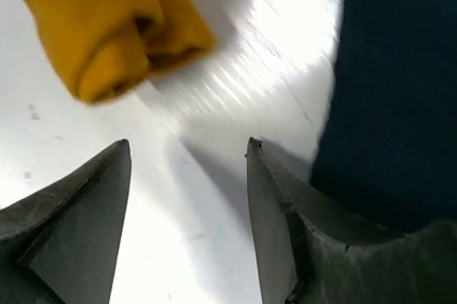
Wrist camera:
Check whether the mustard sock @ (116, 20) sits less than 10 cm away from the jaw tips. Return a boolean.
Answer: True
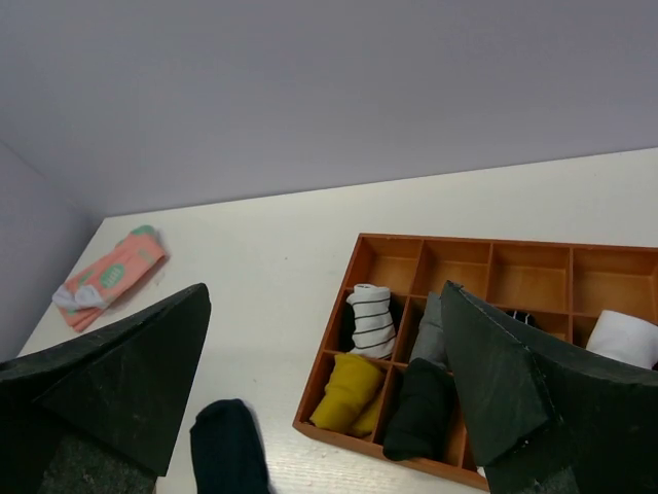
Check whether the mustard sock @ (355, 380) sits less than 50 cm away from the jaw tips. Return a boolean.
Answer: True
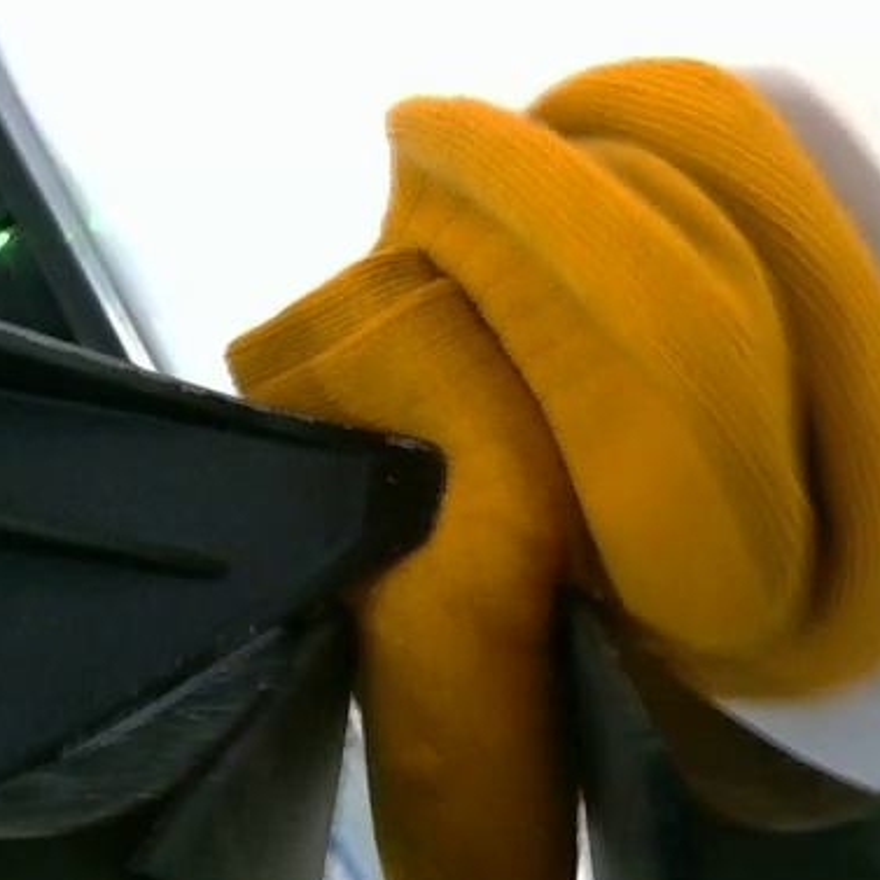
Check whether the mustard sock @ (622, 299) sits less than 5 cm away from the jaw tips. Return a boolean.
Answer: False
